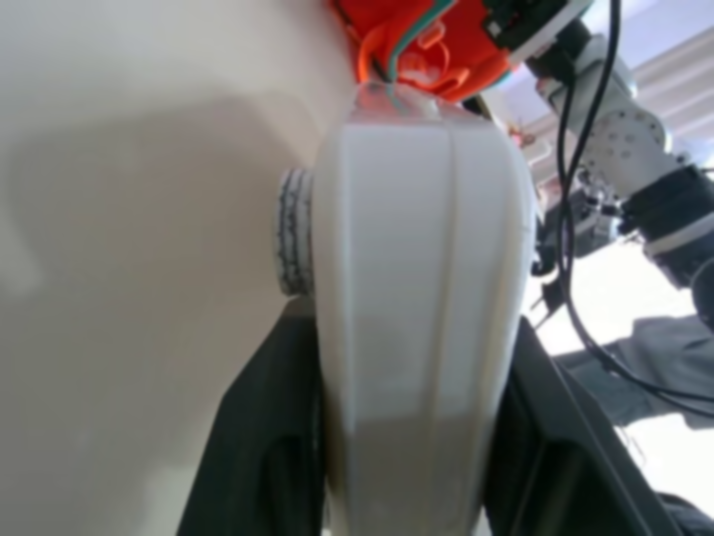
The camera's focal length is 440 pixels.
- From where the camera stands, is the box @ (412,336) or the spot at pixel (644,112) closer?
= box @ (412,336)
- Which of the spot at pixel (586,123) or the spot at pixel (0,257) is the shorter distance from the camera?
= spot at pixel (0,257)
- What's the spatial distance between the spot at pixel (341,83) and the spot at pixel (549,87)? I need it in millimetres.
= 165
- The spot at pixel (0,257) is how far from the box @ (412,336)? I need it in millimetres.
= 88
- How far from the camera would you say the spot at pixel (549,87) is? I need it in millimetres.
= 326
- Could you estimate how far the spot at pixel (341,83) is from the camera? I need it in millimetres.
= 268
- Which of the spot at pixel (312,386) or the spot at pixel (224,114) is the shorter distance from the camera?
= spot at pixel (312,386)
